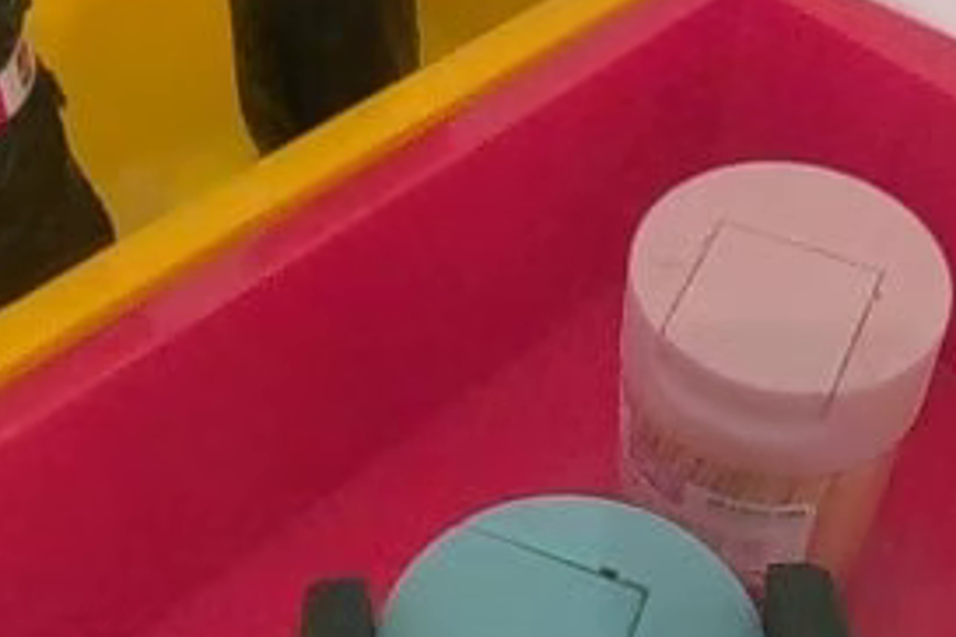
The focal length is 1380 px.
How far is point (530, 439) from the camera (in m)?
0.286
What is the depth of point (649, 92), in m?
0.282
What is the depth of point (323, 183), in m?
0.243
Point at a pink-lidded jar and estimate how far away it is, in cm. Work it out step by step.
Position in the image: (786, 285)
Edge pixels: (626, 323), (911, 418)
Span in the image = √((911 − 626)² + (418 − 323)²) = 300 px
Physical span ≈ 4.5 cm
Depth = focal length × physical span ÷ span in the image = 1380 × 4.5 ÷ 300 = 20.7 cm
